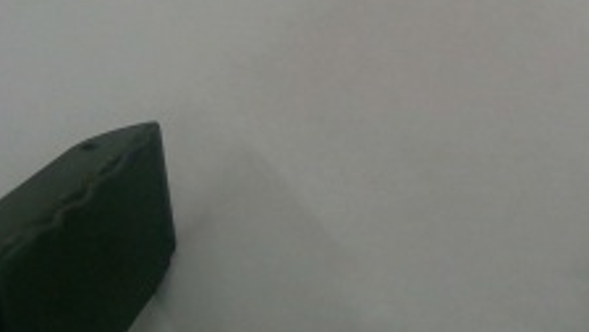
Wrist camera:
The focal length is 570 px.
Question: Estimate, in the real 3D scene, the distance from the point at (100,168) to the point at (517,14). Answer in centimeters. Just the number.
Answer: 8.2

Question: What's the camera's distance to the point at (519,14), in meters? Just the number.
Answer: 0.108

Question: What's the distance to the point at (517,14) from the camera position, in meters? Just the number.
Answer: 0.109

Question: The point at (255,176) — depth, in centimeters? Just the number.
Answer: 10.6

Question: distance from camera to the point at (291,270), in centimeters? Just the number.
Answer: 9.8

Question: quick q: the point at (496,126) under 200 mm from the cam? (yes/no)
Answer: Yes

